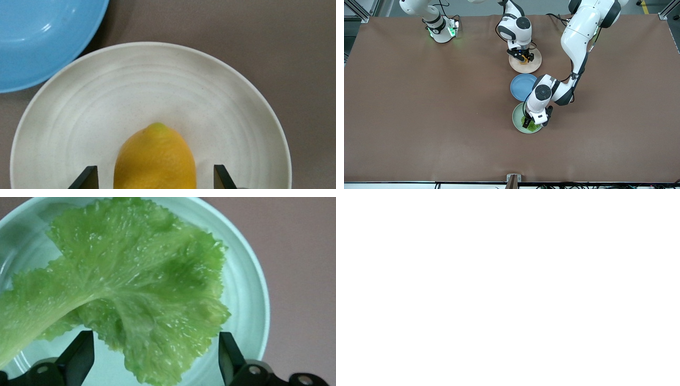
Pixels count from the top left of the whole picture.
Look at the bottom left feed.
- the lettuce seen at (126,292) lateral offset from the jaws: Left 0.018 m
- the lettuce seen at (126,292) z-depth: 0.155 m
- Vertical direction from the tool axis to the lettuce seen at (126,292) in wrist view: Up
